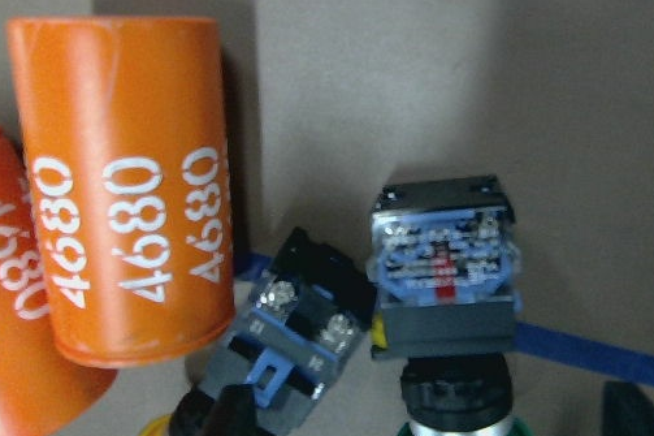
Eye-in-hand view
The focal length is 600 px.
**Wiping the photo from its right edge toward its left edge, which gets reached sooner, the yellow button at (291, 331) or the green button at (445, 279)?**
The green button.

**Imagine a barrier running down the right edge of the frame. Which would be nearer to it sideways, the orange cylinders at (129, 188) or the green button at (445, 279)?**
The green button.

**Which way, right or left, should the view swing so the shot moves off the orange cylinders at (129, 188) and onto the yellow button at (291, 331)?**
Right.

